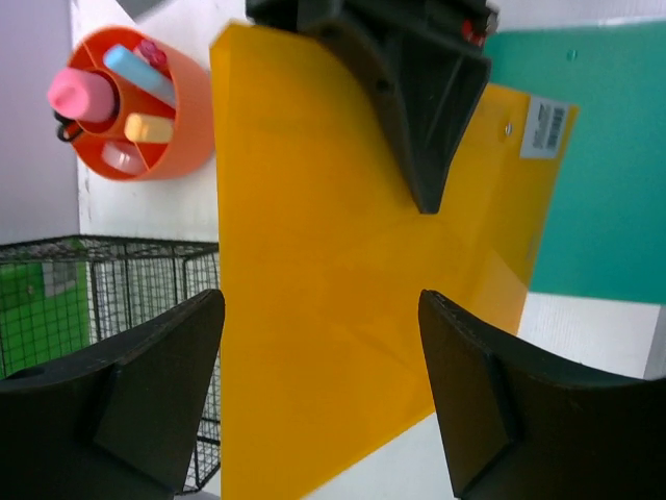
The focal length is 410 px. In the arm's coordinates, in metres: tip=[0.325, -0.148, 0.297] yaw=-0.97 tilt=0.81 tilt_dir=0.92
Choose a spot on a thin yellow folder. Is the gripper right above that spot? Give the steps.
Thin yellow folder: pixel (329, 250)
Where the gripper would land: (357, 276)
Error right in the image ≈ -0.009 m
Error up in the image ≈ 0.013 m
Image right, in the arm's axes = (cos(yaw), sin(yaw)) = (cos(-0.97), sin(-0.97)) = (0.565, -0.825)
Image up, in the arm's axes = (-sin(yaw), cos(yaw)) = (0.825, 0.565)
Move = error right × image right + error up × image up = -0.009 × (0.565, -0.825) + 0.013 × (0.825, 0.565) = (0.006, 0.015) m
Target = tip + move = (0.325, -0.148) + (0.006, 0.015) = (0.331, -0.133) m
Distance to move = √(0.006² + 0.015²) = 0.016 m
Lined up (within 0.02 m)? 0.016 < 0.02, so yes
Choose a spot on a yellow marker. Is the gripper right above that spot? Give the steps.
Yellow marker: pixel (142, 127)
Where the gripper would land: (357, 276)
Error right in the image ≈ -0.217 m
Error up in the image ≈ 0.100 m
Image right, in the arm's axes = (cos(yaw), sin(yaw)) = (cos(-0.97), sin(-0.97)) = (0.565, -0.825)
Image up, in the arm's axes = (-sin(yaw), cos(yaw)) = (0.825, 0.565)
Move = error right × image right + error up × image up = -0.217 × (0.565, -0.825) + 0.100 × (0.825, 0.565) = (-0.040, 0.236) m
Target = tip + move = (0.325, -0.148) + (-0.040, 0.236) = (0.285, 0.088) m
Distance to move = √((-0.040)² + 0.236²) = 0.239 m
Lined up (within 0.02 m)? 0.239 ≥ 0.02, so no
